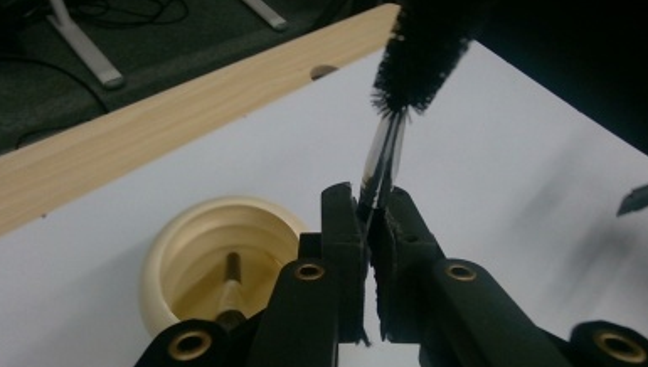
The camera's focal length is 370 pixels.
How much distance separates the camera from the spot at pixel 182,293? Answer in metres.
Roughly 0.251 m
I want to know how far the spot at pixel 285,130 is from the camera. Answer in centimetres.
Roughly 39.6 cm
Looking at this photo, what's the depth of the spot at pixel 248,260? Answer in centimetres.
Roughly 27.8 cm
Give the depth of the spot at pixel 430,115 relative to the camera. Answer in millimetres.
Roughly 452 mm
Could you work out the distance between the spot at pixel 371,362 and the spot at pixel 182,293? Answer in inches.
Roughly 5.9 in
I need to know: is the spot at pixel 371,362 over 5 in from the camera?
Yes
